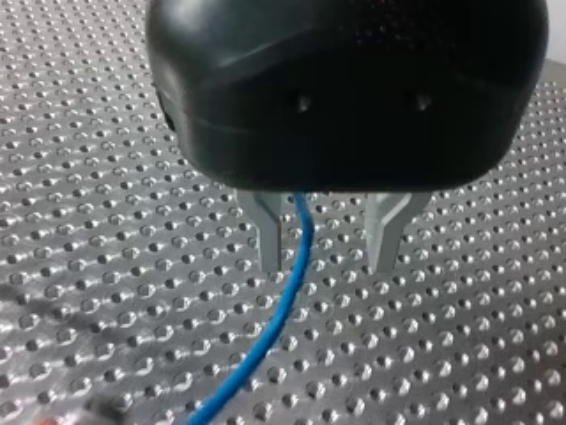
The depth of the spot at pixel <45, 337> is 25.4cm.
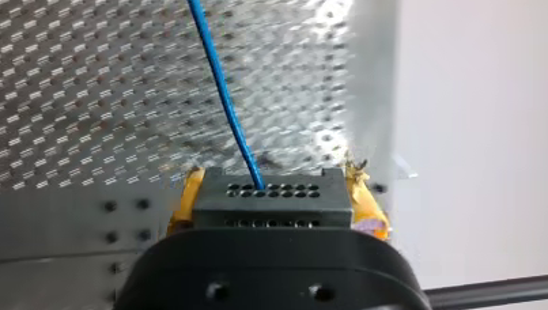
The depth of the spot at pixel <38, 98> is 36.9cm.
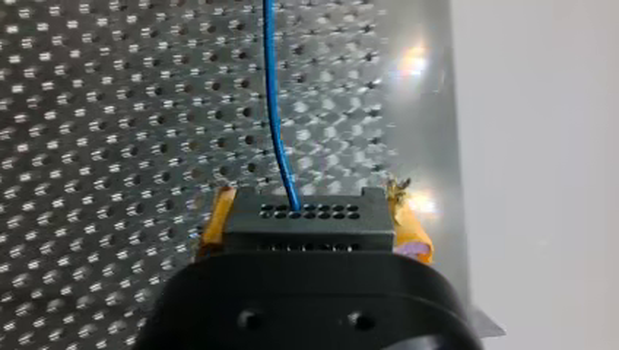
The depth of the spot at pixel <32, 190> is 30.5cm.
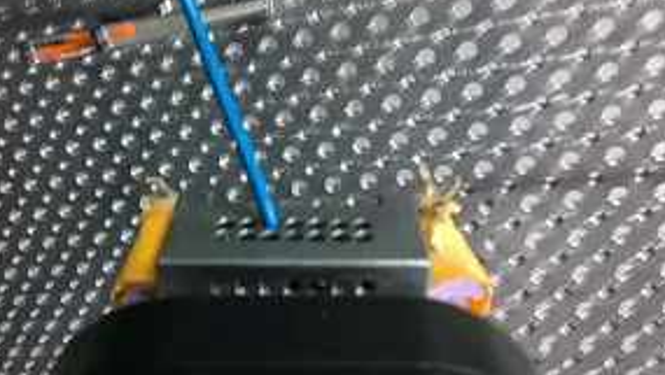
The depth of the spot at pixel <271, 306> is 9.0cm.
